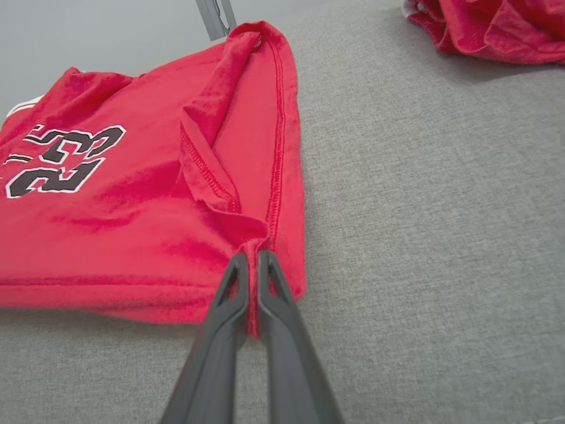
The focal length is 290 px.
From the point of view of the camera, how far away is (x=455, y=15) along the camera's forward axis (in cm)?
19.8

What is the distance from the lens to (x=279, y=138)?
7.78 inches

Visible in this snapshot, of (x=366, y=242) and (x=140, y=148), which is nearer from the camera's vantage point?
(x=366, y=242)

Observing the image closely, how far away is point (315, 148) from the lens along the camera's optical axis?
19.3 centimetres

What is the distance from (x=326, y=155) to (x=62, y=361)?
7.64 inches

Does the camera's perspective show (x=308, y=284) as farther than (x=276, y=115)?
No

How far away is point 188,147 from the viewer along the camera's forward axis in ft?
0.63

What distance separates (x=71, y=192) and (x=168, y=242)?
103 millimetres

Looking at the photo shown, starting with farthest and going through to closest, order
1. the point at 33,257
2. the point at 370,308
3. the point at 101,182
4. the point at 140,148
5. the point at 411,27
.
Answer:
the point at 411,27, the point at 140,148, the point at 101,182, the point at 33,257, the point at 370,308

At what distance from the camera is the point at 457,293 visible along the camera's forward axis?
0.435 feet

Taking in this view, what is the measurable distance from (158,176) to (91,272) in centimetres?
7.3

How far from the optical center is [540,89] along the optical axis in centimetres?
19.4

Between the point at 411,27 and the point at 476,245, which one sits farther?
the point at 411,27

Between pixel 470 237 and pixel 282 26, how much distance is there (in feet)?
1.06

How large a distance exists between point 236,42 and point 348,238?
222 millimetres

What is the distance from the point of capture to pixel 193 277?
0.14m

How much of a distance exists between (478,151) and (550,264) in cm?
6.9

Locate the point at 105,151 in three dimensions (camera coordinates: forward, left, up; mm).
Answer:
(224, 143, 50)

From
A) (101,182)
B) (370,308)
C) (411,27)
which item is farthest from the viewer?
(411,27)

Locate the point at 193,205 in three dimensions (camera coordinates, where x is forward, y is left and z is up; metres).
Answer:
(0.170, 0.053, 0.004)

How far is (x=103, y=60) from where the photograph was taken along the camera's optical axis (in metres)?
0.67

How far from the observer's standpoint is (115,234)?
164 millimetres

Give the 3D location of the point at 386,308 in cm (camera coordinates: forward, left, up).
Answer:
(13.3, -4.6, -4.3)
